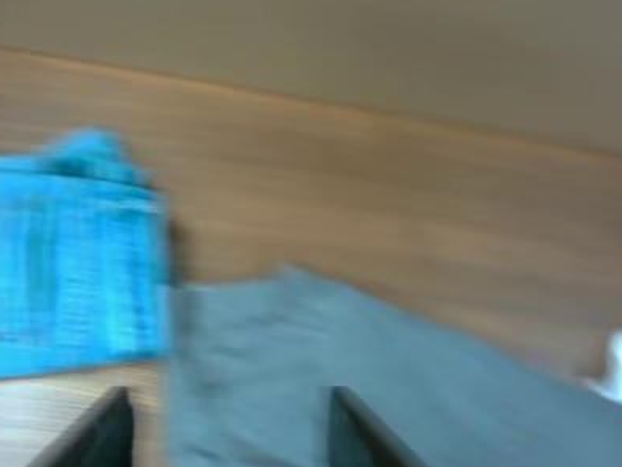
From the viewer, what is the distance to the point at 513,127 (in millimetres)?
668

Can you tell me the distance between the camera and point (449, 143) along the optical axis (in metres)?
0.662

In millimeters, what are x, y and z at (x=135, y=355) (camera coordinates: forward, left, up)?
(450, 159, -110)

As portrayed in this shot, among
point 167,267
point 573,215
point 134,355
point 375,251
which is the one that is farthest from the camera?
point 573,215

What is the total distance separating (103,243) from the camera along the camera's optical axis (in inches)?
17.96

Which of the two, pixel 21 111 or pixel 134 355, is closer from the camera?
pixel 134 355

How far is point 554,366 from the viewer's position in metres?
0.587

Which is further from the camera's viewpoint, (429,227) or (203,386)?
(429,227)

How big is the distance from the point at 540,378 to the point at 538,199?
0.697 feet

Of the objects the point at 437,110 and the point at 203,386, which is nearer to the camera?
the point at 203,386

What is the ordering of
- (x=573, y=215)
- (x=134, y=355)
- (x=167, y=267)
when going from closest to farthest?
(x=134, y=355) < (x=167, y=267) < (x=573, y=215)

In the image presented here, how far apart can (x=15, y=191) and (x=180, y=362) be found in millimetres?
228

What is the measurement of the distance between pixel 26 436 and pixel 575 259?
2.020ft

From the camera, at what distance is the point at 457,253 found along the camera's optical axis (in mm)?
610

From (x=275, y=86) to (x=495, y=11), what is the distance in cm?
24.4

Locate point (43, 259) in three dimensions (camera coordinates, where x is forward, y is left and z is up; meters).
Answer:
(0.437, 0.242, -0.024)

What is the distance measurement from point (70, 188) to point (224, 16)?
9.04 inches

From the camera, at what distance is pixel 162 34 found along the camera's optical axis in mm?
538

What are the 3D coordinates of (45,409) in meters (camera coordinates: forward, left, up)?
(0.450, 0.248, -0.165)

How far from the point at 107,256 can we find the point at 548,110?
513 mm

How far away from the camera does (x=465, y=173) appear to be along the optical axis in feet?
2.136

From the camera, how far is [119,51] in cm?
56.8

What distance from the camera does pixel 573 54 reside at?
21.17 inches
